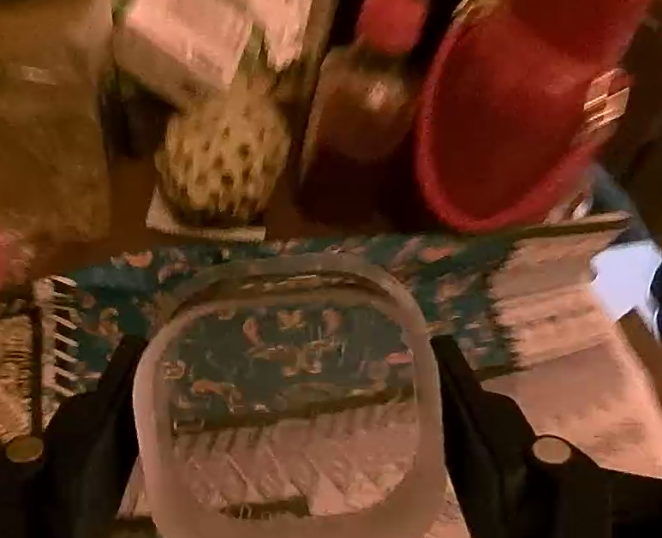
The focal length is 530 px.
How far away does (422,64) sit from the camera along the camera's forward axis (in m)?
0.260

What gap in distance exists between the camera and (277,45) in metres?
0.354

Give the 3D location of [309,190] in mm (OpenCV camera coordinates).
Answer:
(-13, -46, 308)

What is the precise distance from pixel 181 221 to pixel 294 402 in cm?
12.0

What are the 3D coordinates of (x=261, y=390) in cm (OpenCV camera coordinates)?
(-3.4, 6.2, 26.1)

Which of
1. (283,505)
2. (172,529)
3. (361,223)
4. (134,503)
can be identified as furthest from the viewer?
(361,223)

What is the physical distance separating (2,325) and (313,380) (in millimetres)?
170

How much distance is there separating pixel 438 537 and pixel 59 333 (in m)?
0.218

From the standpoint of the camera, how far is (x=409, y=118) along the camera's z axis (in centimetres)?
26.7

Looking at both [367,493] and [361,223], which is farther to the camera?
[361,223]

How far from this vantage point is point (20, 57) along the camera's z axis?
6.53 inches

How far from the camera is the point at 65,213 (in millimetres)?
250

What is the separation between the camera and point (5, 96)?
0.593 feet

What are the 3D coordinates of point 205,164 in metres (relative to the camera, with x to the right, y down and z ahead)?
(-0.066, -0.055, 0.268)

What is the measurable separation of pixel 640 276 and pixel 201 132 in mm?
1436

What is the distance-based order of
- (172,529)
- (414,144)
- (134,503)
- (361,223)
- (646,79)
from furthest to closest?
(646,79), (361,223), (414,144), (134,503), (172,529)

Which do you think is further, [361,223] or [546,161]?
[361,223]

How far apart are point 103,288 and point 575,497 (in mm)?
243

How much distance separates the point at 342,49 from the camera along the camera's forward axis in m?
0.269

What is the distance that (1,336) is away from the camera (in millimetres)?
241

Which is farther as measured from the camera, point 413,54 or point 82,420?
point 413,54

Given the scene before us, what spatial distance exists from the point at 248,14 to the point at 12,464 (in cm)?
35.1

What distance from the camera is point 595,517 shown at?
66 mm
